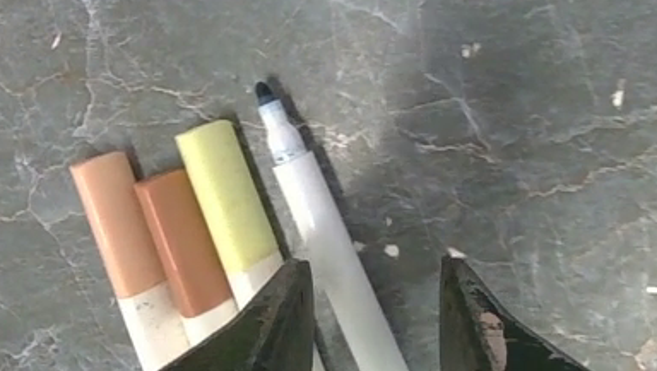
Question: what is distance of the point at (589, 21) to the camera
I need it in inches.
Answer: About 5.4 in.

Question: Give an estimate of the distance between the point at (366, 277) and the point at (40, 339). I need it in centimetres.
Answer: About 8.3 cm.

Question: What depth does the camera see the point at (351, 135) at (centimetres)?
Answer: About 15.4 cm.

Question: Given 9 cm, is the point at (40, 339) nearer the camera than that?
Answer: No.

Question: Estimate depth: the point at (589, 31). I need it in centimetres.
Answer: About 13.8 cm.

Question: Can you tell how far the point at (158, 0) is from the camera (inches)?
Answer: About 6.1 in.

